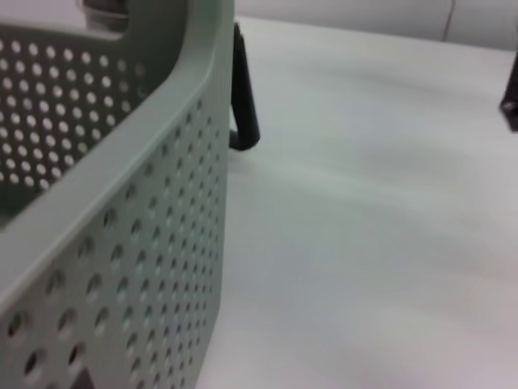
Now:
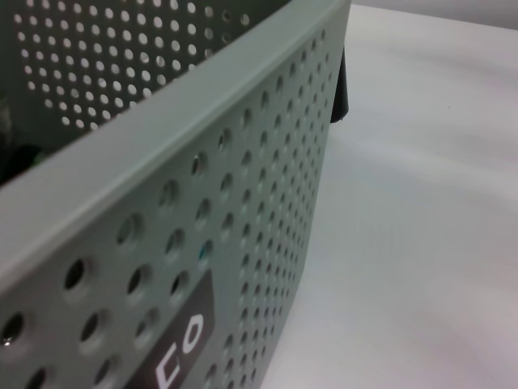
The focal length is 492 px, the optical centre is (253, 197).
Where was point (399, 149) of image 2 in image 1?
[310, 169]
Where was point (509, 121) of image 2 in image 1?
[411, 132]
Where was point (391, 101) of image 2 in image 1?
[303, 120]
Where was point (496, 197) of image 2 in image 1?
[399, 211]
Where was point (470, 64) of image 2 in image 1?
[376, 76]
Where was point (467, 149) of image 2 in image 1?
[373, 164]
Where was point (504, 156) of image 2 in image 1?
[406, 168]
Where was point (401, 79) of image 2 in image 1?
[312, 95]
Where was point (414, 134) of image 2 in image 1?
[324, 152]
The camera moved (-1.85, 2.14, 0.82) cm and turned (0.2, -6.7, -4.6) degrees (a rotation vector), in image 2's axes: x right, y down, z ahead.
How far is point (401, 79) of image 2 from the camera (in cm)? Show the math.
Match in image 1: (312, 95)
Lens distortion: small
Corrected for the turn = (312, 95) rotated by (-0.2, 6.7, 4.6) degrees = (380, 102)
Shift in y = 102 − 79 = 23 px
Pixels from centre = 102 − 197 = -95 px
Depth = (focal length × move down − pixels from centre × move ahead) / shift = (492 × 2.14 − (-95) × 0.82) / 23 = (1052.88 − (-77.9)) / 23 = 1130.78 / 23 = 49.2 cm
